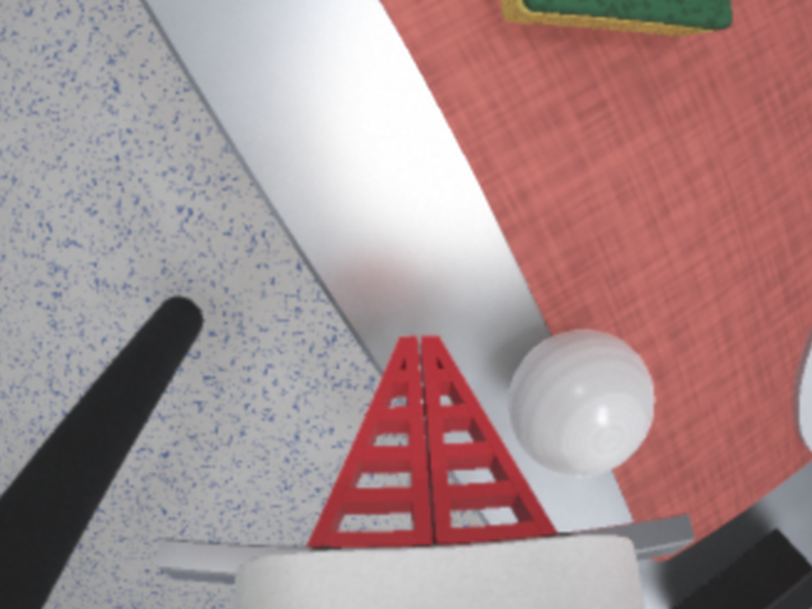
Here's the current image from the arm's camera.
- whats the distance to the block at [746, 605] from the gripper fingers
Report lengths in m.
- About 0.191 m.
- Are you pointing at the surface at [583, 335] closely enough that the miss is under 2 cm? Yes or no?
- No
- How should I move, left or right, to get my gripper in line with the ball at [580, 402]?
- Right!
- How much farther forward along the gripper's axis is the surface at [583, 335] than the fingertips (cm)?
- Close to 1.1 cm.
